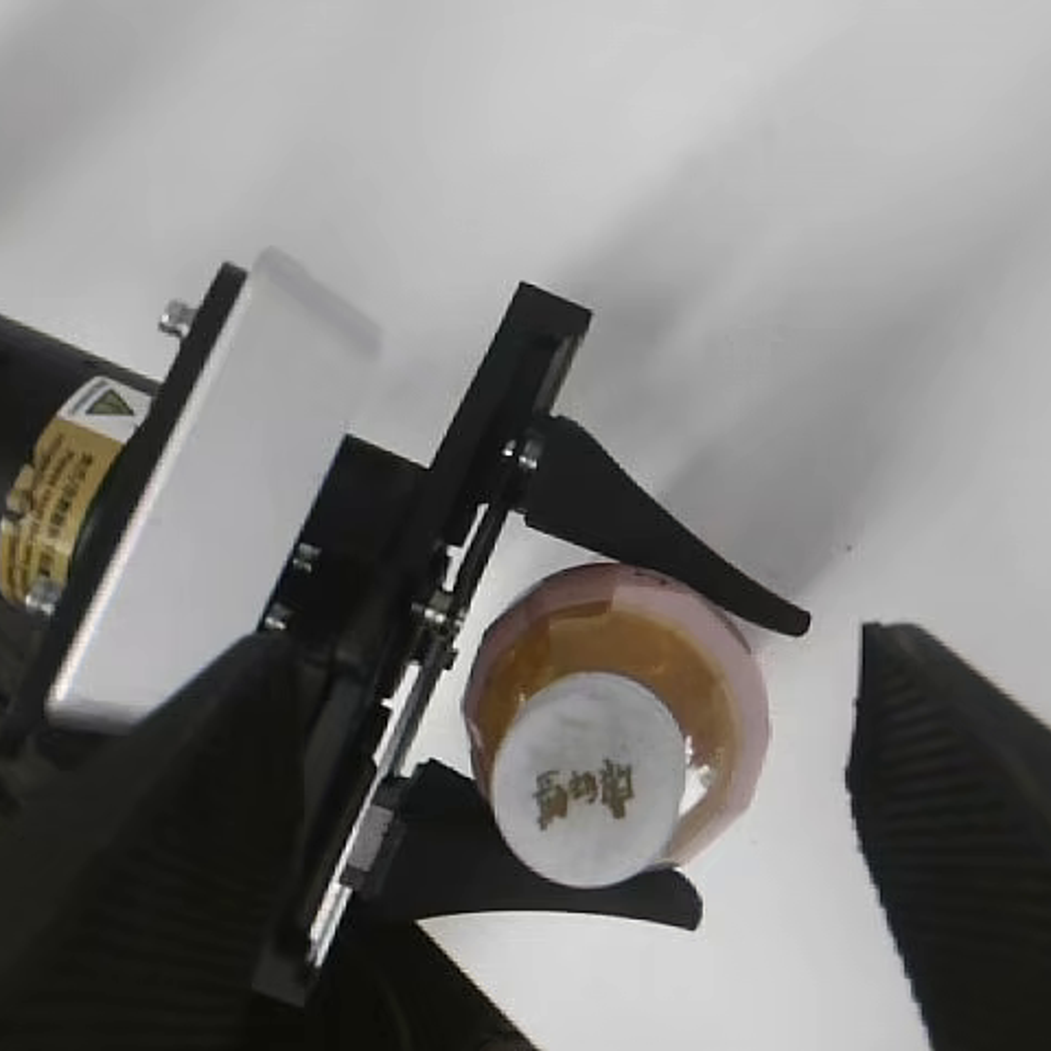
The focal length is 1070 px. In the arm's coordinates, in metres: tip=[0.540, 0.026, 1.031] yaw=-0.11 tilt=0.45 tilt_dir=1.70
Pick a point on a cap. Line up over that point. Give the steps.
Cap: pixel (590, 776)
Where the gripper would land: (621, 624)
Offset right in the picture ≈ -0.002 m
Offset up in the picture ≈ -0.018 m
Picture right, in the arm's axes = (cos(yaw), sin(yaw)) = (cos(-0.11), sin(-0.11)) = (0.994, -0.110)
Picture up, in the arm's axes = (-sin(yaw), cos(yaw)) = (0.110, 0.994)
Move = offset right × picture right + offset up × picture up = -0.002 × (0.994, -0.110) + (-0.018) × (0.110, 0.994) = (-0.004, -0.018) m
Target = tip + move = (0.540, 0.026) + (-0.004, -0.018) = (0.536, 0.008) m
Length of the move = √((-0.004)² + (-0.018)²) = 0.018 m
Lined up already (within 0.02 m)? 0.018 < 0.02, so yes
